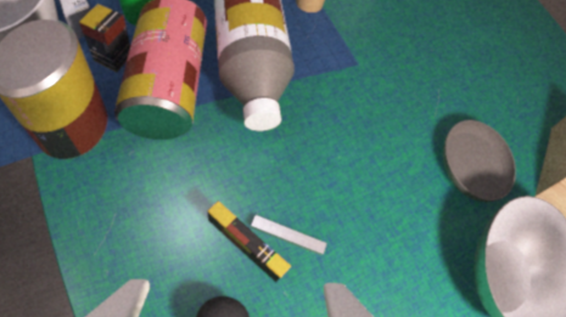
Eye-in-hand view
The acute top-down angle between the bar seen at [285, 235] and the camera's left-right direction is 20 deg.
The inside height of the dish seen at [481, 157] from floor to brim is 1.5 cm.
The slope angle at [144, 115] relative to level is 90 deg.
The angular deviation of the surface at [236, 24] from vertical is 59 deg.
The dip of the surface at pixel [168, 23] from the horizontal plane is 7 deg.
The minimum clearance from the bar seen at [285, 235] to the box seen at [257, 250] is 0.8 cm.
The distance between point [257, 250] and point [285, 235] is 3.7 cm.
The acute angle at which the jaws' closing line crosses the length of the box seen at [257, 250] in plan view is 42 deg.
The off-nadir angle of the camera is 27 deg.
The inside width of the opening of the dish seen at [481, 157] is 8.3 cm.
